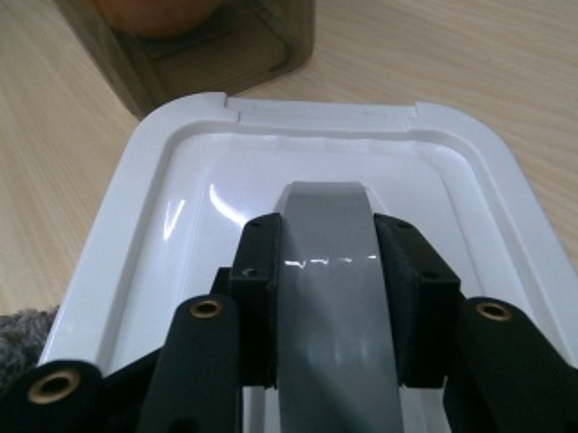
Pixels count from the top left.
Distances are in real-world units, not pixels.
The distance separating point (557, 249) and point (248, 267) is roughly 0.109 metres.
The distance separating point (262, 150) and point (360, 305) is roughly 0.107 metres.
The distance separating point (551, 179) and point (459, 334) is roughly 0.149 metres.
Ranking point (459, 334) and point (557, 249) by depth, the farther comes out as point (557, 249).
From the viewpoint of this photo, point (248, 267) is 0.071 metres away.
Point (233, 22) is at a depth of 0.207 metres.
